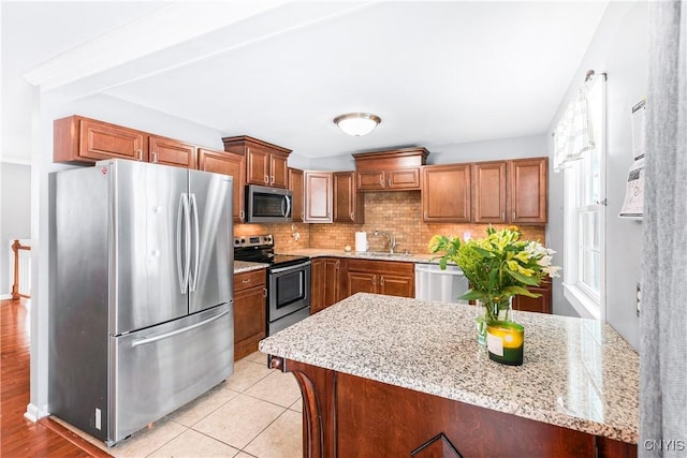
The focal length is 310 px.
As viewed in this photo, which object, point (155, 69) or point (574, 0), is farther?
point (155, 69)

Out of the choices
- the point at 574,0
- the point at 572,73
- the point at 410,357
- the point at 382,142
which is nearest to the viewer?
the point at 410,357

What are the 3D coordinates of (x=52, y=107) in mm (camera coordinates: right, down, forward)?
(-2091, -870, 2229)

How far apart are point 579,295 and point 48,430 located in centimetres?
374

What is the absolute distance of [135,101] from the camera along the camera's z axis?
2738 millimetres

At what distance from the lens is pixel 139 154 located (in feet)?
8.39

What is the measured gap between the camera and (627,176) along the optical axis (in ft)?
4.00

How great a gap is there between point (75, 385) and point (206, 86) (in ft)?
7.57

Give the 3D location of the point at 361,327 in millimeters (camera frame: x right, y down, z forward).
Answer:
(78, 437, 1374)

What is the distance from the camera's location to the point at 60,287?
2.14m

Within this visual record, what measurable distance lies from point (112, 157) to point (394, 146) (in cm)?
321

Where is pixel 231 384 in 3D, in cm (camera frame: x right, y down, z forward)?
(-97, 135, 269)

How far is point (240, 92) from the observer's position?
2539mm

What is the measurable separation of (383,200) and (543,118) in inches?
87.3

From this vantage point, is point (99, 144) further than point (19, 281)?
No

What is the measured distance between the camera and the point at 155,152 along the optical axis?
2666mm

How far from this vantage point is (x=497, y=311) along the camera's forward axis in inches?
43.1

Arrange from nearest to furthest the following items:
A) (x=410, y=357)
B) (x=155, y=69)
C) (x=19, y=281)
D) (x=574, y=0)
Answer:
(x=410, y=357) < (x=574, y=0) < (x=155, y=69) < (x=19, y=281)

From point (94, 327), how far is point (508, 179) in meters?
4.05

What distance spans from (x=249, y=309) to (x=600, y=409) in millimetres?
2963

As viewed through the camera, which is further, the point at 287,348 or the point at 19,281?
the point at 19,281

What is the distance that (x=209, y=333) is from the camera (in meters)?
2.49

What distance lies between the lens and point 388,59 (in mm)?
2020
